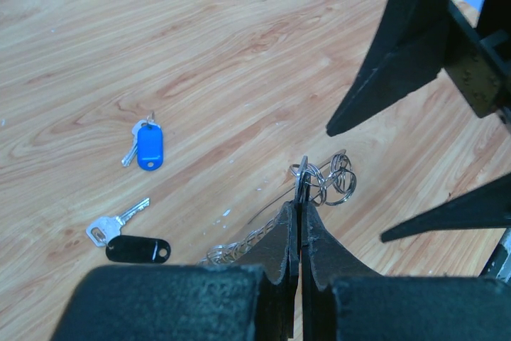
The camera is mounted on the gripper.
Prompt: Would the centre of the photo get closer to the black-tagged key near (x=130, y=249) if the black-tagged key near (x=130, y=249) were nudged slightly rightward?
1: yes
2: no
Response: 1: yes

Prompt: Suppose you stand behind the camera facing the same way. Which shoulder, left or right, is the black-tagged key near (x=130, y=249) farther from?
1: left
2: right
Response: 2: right

